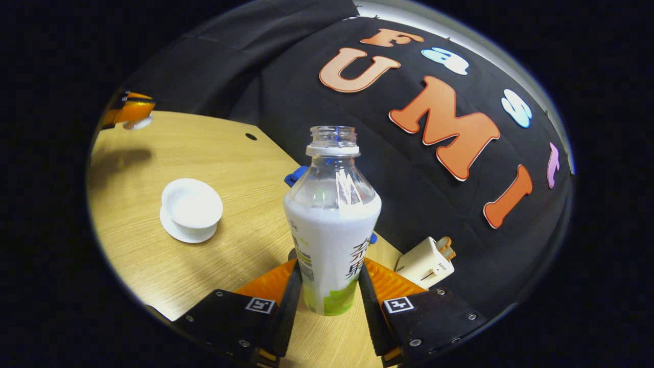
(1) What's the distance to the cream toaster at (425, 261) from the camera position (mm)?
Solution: about 336 millimeters
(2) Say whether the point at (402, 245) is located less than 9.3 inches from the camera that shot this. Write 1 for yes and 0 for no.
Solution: 0
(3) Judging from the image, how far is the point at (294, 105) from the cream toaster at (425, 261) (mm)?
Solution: about 740 millimeters
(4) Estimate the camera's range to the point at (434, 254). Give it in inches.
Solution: about 12.9 inches
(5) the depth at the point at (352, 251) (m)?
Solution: about 0.080 meters
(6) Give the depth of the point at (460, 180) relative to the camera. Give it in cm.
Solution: about 39.5 centimeters
